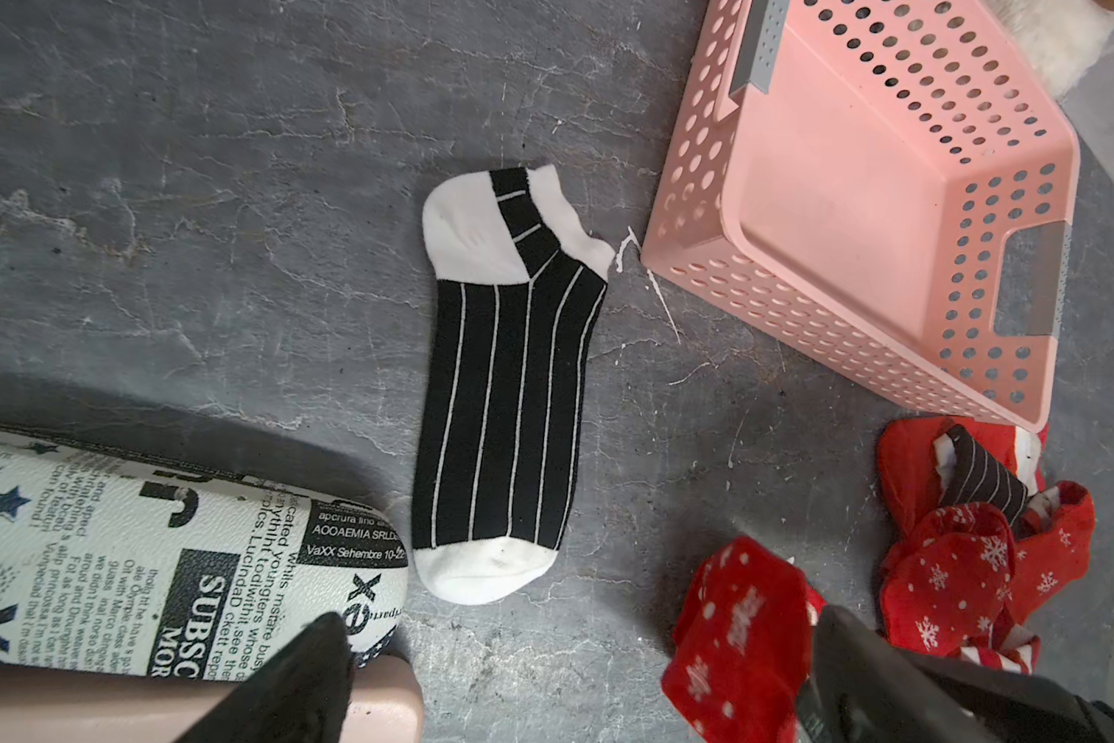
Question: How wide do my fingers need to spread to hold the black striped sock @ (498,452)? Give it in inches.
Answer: 3.0 in.

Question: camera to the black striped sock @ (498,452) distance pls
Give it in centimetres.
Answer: 22.8 cm.

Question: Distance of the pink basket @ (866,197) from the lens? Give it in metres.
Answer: 0.367 m.

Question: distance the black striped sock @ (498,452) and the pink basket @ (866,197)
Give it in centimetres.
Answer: 32.5 cm.

